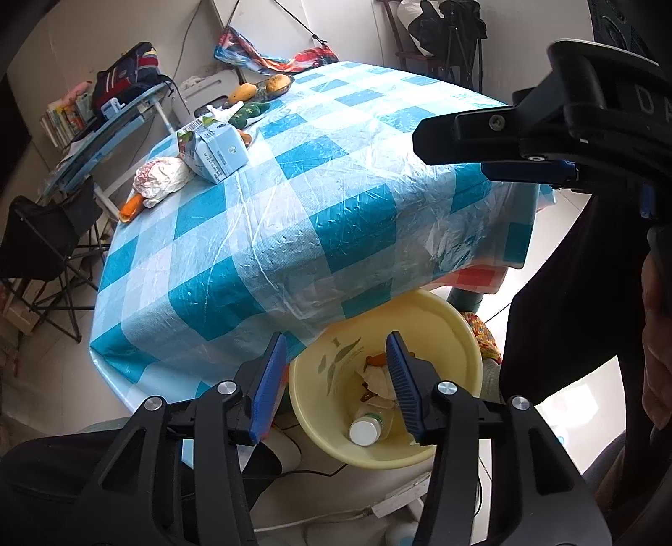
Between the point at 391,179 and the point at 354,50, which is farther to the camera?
the point at 354,50

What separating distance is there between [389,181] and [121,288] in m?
0.235

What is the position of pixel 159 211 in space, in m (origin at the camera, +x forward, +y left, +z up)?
(0.227, 0.188, 0.066)

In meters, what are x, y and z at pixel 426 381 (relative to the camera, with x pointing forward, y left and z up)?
(0.082, -0.033, -0.038)

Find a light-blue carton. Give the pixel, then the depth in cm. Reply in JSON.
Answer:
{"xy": [214, 147], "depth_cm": 19.5}

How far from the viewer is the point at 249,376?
85mm

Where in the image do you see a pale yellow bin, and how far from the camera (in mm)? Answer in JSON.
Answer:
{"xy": [466, 336], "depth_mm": 257}

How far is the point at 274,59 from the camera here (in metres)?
0.910

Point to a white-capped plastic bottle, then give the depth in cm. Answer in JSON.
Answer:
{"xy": [370, 429], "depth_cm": 28.5}

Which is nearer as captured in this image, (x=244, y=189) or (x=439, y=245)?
(x=244, y=189)

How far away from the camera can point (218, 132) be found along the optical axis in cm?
19.3

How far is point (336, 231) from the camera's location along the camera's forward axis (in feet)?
0.518

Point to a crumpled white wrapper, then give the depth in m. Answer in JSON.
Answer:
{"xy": [160, 179], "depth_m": 0.221}

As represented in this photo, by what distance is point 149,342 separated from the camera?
6.04 inches

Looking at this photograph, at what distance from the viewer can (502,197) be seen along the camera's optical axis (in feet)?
0.725

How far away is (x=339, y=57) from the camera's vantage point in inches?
40.92

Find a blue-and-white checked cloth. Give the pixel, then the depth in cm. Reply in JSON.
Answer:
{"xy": [336, 202], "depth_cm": 15.9}

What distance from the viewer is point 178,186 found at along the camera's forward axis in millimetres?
239

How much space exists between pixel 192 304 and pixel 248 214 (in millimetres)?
74

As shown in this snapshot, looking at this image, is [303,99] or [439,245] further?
[303,99]

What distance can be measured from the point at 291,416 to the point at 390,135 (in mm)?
521

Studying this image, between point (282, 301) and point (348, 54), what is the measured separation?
1.488 metres
